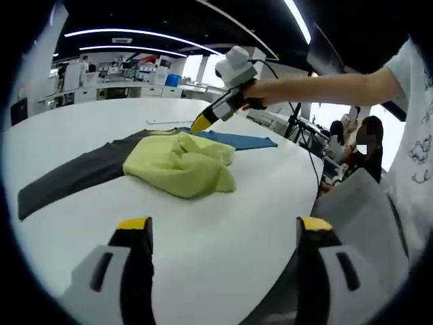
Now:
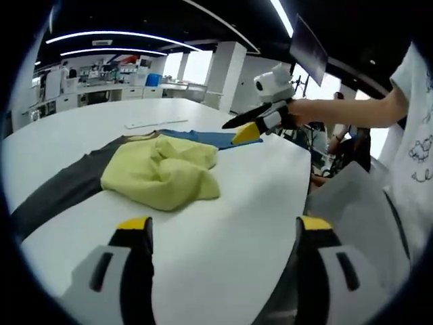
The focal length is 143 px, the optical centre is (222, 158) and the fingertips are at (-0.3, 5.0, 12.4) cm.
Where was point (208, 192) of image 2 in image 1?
[224, 186]
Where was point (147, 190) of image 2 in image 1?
[168, 178]
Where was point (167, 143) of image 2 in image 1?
[189, 139]
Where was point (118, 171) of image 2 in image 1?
[140, 160]
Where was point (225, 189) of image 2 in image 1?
[240, 184]
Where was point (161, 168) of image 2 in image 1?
[182, 160]
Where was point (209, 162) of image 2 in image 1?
[227, 159]
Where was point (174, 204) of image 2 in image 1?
[193, 192]
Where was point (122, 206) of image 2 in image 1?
[143, 190]
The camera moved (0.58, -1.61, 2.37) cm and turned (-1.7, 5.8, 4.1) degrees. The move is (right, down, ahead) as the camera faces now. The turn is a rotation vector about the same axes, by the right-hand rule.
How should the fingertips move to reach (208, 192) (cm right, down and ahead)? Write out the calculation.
In image 1: (224, 186)
Lens distortion: too large to triangulate
Depth ≈ 26.1 cm
Right of the camera ≈ -2.6 cm
Down from the camera ≈ 6.4 cm
Offset = (right, down, depth) − fingertips = (-2.6, 6.4, 26.1) − (-0.3, 5.0, 12.4) = (-2.3, 1.4, 13.7) cm
Between the fingers? no
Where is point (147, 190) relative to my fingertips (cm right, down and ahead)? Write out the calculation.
In image 1: (168, 178)
Lens distortion: too large to triangulate
Depth ≈ 19.4 cm
Right of the camera ≈ -11.6 cm
Down from the camera ≈ 5.0 cm
Offset = (right, down, depth) − fingertips = (-11.6, 5.0, 19.4) − (-0.3, 5.0, 12.4) = (-11.3, 0.0, 7.0) cm
Between the fingers? no
